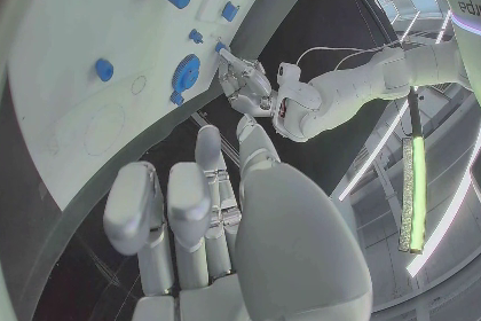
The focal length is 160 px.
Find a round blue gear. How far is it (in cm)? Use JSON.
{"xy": [187, 71], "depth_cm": 22.6}
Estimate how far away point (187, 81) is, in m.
0.240
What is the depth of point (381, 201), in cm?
257.5
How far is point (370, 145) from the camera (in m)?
2.963
